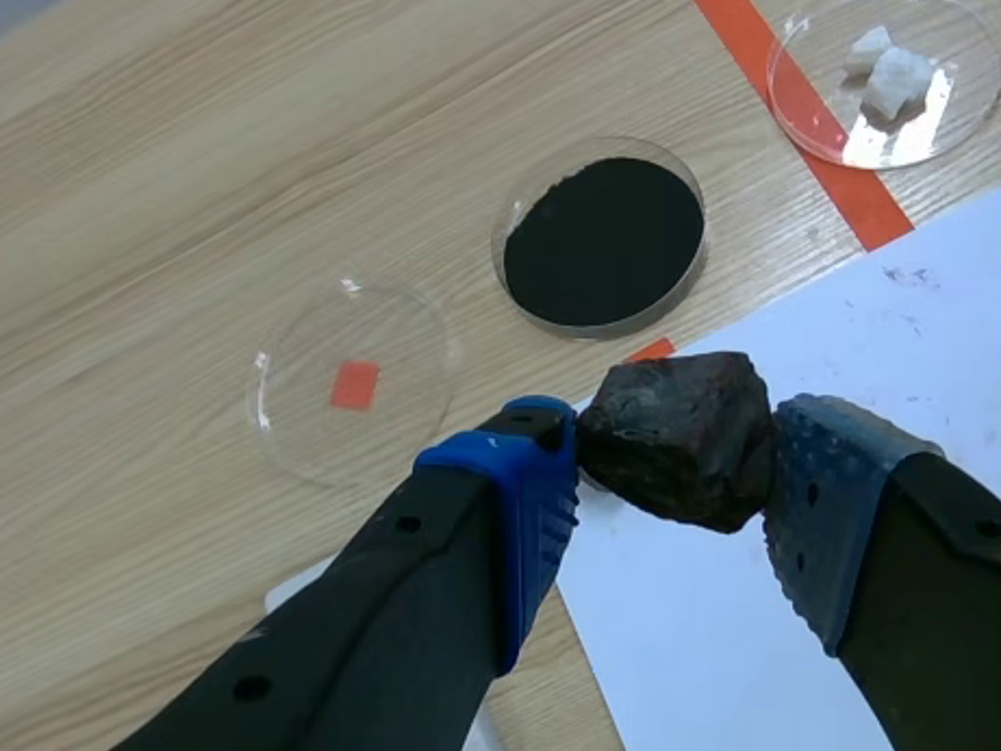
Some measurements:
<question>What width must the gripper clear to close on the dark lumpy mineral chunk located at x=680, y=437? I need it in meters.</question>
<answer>0.032 meters</answer>
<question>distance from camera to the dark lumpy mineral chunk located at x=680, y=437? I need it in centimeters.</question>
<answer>13.4 centimeters</answer>
